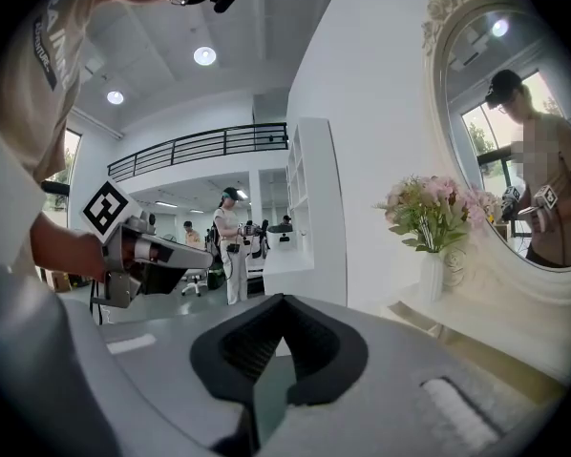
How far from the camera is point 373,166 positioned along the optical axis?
0.585m

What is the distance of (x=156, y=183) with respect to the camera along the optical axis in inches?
106.82

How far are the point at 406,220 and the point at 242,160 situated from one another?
3.136m

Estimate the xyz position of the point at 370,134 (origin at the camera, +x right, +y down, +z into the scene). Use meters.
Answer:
(0.398, -0.437, 0.542)

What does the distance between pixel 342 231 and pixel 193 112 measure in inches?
186.55

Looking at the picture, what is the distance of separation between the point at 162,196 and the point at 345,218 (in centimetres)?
494.3

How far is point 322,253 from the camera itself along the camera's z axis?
965 millimetres

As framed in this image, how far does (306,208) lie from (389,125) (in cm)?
115.1

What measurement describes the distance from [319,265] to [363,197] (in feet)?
1.732

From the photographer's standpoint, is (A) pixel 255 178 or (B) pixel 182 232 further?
(B) pixel 182 232

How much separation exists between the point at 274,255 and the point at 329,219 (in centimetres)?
82.9

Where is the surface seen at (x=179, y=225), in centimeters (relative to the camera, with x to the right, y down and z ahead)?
(-438.4, -10.1, 517.5)

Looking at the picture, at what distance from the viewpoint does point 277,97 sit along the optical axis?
3060mm

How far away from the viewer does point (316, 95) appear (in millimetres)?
1035

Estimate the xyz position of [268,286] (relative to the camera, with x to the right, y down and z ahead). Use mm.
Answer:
(-115, 403, 959)

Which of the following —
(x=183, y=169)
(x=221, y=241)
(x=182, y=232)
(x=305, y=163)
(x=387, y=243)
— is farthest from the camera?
(x=182, y=232)

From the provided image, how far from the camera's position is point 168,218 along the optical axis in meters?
5.015

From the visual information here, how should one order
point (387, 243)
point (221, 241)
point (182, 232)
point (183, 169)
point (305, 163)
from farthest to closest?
point (182, 232), point (183, 169), point (221, 241), point (305, 163), point (387, 243)

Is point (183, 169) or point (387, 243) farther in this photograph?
point (183, 169)

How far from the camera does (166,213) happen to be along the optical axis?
16.254 feet

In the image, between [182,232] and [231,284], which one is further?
[182,232]

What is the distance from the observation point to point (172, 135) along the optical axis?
9.503 ft

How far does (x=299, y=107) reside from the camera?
164.4 centimetres
